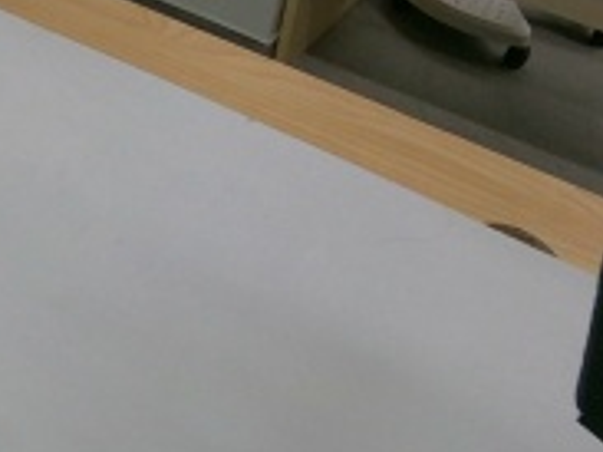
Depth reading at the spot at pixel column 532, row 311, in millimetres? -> 321 millimetres
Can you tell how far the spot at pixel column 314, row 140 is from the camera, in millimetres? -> 416 millimetres
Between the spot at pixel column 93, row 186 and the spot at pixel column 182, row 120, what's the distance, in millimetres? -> 69 millimetres
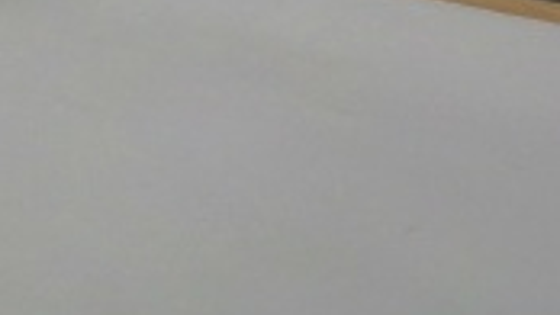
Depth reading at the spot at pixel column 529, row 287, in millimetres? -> 219 millimetres
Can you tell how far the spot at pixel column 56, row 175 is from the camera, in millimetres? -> 253 millimetres
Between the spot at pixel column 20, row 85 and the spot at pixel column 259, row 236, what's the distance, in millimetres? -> 149 millimetres
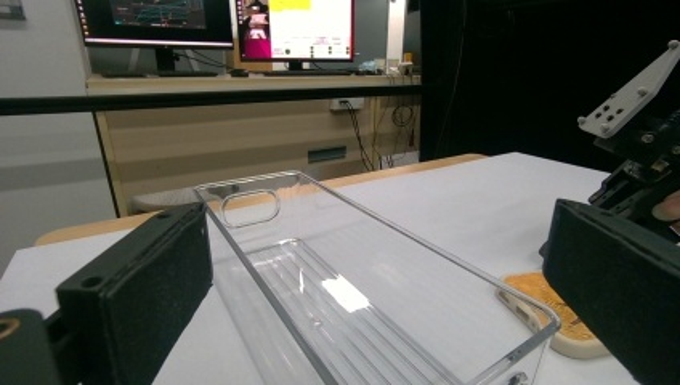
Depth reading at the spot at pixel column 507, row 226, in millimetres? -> 395 millimetres
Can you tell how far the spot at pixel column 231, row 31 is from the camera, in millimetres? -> 1670 millimetres
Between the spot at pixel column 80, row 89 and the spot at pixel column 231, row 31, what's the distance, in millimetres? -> 780 millimetres
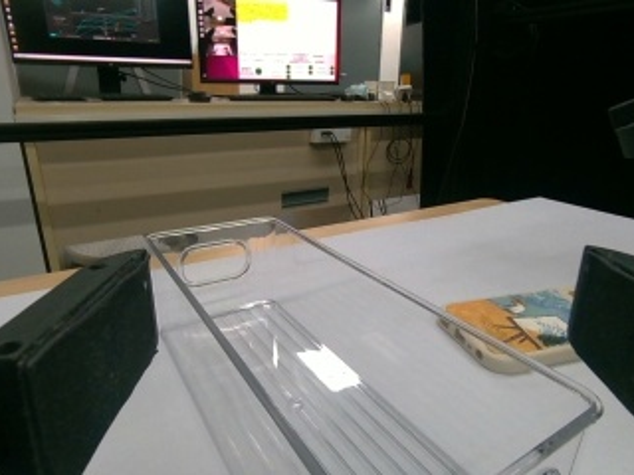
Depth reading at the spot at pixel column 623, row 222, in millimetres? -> 583 millimetres
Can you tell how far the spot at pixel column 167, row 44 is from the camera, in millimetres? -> 1645 millimetres
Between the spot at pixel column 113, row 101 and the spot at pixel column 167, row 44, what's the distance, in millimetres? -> 368 millimetres
